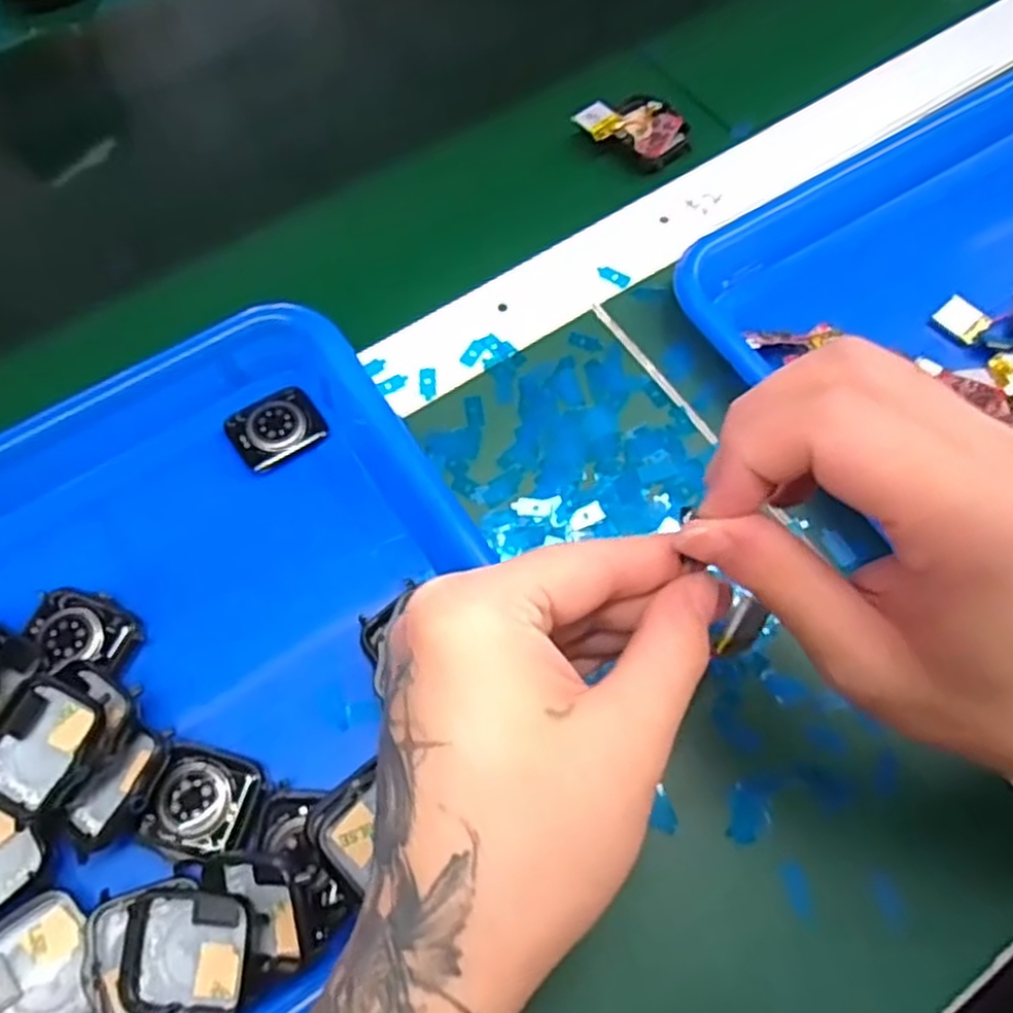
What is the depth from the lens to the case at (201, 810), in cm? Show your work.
Edge pixels: (220, 753), (183, 860)
Physical span parallel to the image plane ≈ 4.1 cm
Apparent span = sqrt((220 - 183)^2 + (860 - 753)^2) = 113 px
Focal length ≈ 800 px
Distance from the camera = focal length * physical span / apparent span = 800 * 4.1 / 113 = 29.0 cm
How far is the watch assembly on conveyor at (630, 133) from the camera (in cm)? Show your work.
Edge pixels: (594, 101), (684, 153)
Physical span parallel to the image plane ≈ 5.5 cm
Apparent span = sqrt((684 - 594)^2 + (153 - 101)^2) = 104 px
Distance from the camera = focal length * physical span / apparent span = 800 * 5.5 / 104 = 42.3 cm
